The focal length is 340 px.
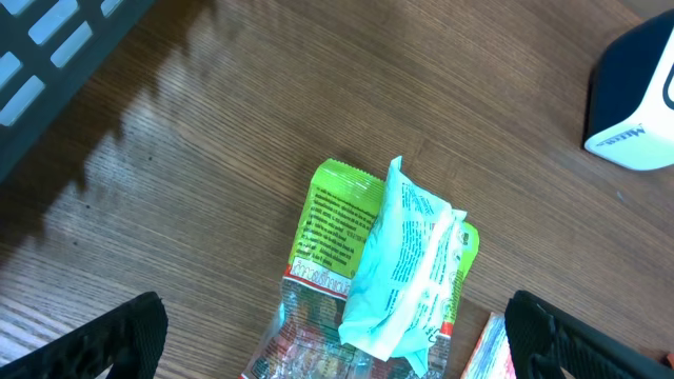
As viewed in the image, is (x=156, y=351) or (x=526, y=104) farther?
(x=526, y=104)

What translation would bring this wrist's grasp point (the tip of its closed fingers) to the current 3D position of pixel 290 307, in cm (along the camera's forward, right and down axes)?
(11.6, -2.9, 3.9)

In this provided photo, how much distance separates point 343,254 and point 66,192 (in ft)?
0.569

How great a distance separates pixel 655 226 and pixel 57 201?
19.88 inches

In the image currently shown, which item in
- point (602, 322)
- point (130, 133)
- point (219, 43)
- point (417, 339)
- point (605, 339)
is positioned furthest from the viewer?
point (602, 322)

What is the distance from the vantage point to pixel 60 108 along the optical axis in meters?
0.210

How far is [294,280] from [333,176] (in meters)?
0.074

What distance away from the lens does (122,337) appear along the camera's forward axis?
0.077 m

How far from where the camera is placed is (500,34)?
12.87 inches

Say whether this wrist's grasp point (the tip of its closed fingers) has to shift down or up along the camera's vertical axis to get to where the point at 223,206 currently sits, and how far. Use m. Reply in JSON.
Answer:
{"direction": "up", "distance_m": 0.023}

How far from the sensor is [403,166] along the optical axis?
27.2 centimetres

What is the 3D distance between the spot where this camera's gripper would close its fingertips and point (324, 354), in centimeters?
12.3

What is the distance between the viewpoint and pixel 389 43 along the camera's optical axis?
29.0 centimetres

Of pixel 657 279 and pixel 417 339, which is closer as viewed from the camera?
pixel 417 339

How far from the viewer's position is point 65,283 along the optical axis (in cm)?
19.6

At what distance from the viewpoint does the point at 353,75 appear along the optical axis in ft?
0.900

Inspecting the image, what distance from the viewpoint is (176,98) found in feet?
0.762

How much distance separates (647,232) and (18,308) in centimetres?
50.5

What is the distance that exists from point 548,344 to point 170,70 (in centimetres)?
25.6

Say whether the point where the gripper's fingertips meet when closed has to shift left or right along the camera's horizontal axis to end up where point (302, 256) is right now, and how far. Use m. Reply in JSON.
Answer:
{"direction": "left", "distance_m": 0.022}

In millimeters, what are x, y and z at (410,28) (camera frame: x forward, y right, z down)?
(298, 63, -142)

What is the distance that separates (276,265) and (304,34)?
179 mm

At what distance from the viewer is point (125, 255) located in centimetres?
20.7

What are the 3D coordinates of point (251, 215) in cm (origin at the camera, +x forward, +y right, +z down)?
(23.2, -5.9, 1.7)

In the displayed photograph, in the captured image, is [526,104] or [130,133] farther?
[526,104]

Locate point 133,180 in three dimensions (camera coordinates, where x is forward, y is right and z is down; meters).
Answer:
(0.216, -0.130, -0.007)

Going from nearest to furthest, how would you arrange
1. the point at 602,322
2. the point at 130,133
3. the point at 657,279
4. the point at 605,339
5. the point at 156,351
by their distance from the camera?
the point at 605,339 < the point at 156,351 < the point at 130,133 < the point at 602,322 < the point at 657,279
